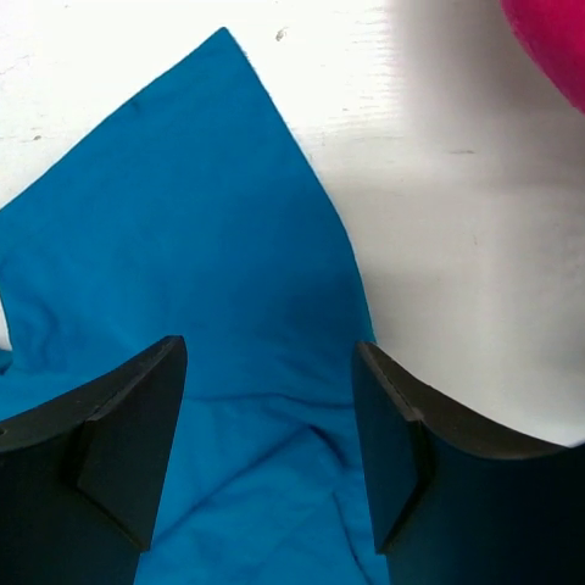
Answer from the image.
Would lifting the blue t-shirt at (187, 222) straight up in the picture leave it on the right side of the image? no
Is the strip of image to the left of the blue t-shirt at (187, 222) wider than the strip to its right? no
